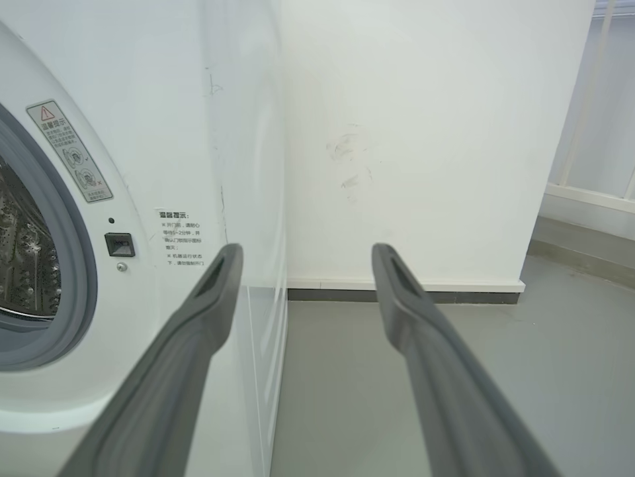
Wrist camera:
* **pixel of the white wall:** [411, 132]
